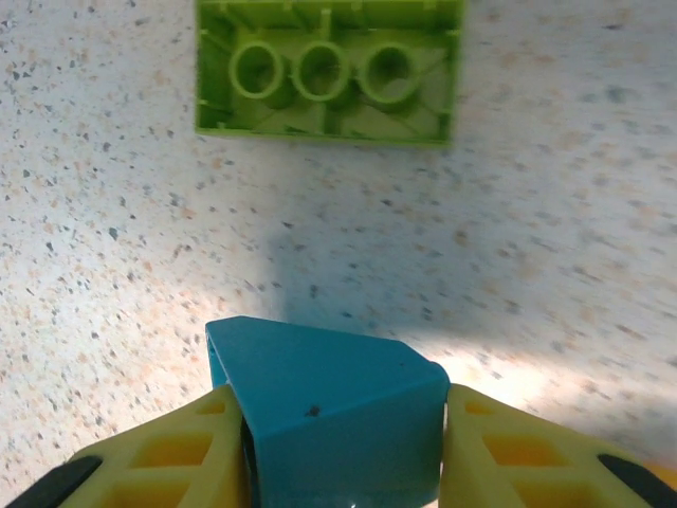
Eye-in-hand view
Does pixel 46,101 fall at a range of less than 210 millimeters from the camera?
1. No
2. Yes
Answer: 2. Yes
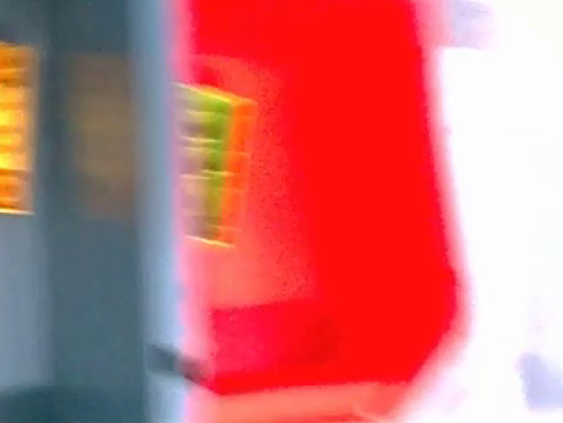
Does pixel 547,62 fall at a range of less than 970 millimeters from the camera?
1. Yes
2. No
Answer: 1. Yes
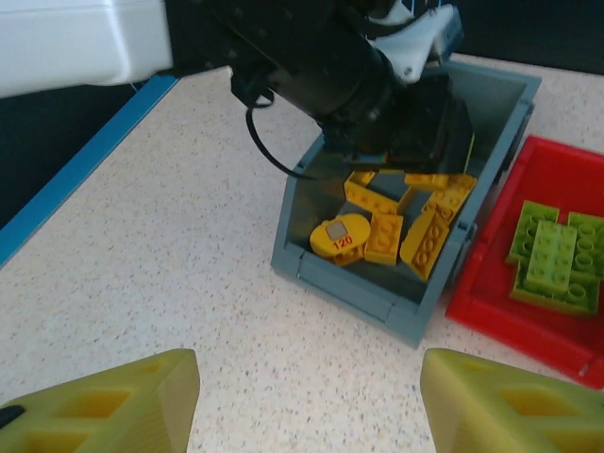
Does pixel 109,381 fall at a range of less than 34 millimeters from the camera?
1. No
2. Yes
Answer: 1. No
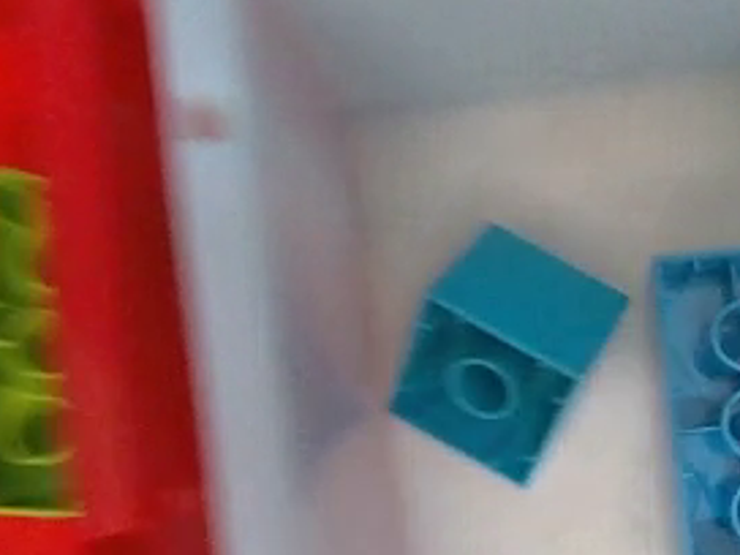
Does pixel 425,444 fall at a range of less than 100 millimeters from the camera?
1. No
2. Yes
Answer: 1. No
